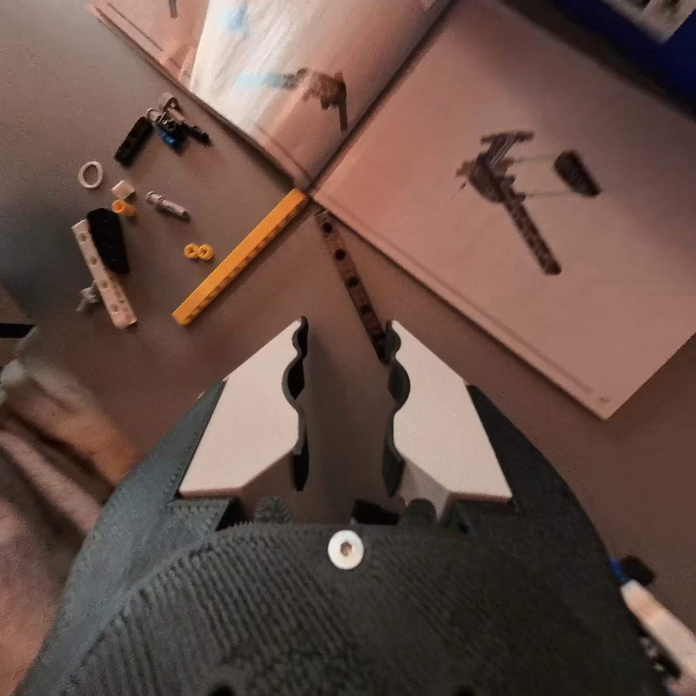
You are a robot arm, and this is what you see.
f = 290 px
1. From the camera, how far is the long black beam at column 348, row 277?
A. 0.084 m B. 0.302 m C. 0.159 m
C.
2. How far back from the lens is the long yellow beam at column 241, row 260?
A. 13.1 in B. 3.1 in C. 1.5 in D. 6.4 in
D.
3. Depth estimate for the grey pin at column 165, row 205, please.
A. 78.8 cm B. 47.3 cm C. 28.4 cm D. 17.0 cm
D.
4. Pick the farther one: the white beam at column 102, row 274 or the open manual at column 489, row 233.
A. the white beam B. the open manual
A.
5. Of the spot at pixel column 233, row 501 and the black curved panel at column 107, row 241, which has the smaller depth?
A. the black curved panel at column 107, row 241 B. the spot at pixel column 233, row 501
B.
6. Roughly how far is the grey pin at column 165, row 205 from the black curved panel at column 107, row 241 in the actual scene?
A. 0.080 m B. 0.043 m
B.
